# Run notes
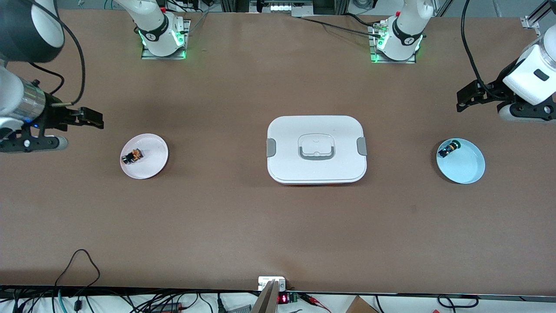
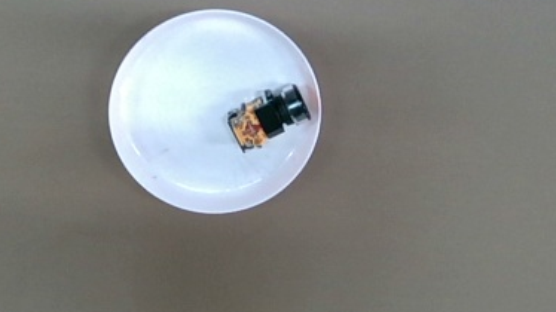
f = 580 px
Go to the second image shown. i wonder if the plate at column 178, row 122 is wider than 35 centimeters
no
